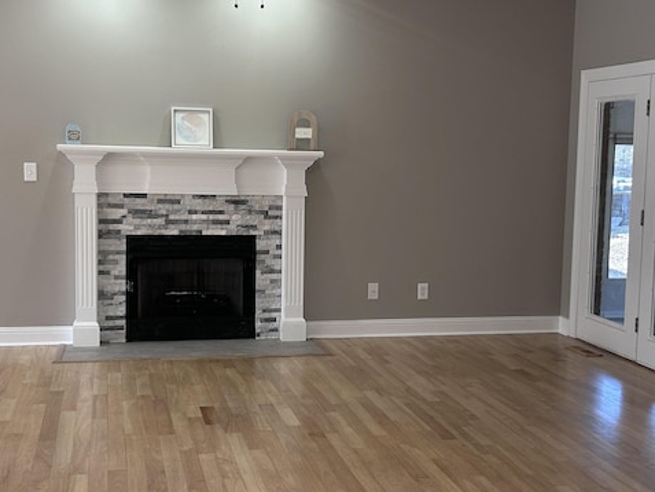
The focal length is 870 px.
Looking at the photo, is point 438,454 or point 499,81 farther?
point 499,81

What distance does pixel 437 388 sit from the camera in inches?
207

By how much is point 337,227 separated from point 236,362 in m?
1.36

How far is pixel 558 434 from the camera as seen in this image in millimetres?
4401

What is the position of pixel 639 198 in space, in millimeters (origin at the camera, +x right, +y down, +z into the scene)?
(2114, -321, 5926)

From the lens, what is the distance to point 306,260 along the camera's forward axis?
6518 millimetres

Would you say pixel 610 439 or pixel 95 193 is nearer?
pixel 610 439

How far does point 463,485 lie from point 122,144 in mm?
3623

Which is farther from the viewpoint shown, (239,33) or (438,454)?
(239,33)

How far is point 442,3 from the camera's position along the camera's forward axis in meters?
6.55

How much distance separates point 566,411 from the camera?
4816 mm

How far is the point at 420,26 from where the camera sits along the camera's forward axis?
6.53 metres

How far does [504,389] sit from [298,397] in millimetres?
1267

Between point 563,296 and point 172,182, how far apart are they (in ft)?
10.4

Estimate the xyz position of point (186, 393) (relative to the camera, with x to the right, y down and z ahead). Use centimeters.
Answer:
(-81, 85, 500)

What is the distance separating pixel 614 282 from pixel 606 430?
2.03 meters

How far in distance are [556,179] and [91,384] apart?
3.86 meters

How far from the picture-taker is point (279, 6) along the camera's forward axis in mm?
6307

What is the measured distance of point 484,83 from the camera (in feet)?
21.8

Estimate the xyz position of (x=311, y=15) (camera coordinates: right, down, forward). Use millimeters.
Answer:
(-120, -1668, 6354)

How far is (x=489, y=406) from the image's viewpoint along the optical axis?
489 cm
